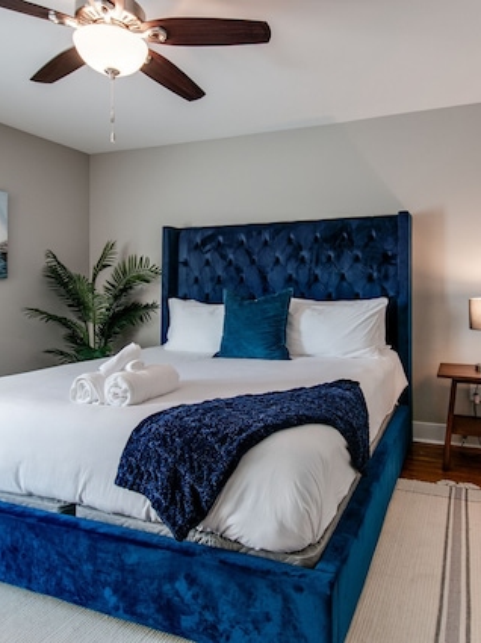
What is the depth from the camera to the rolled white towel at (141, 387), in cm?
189.5
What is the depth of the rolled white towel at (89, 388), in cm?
191.1
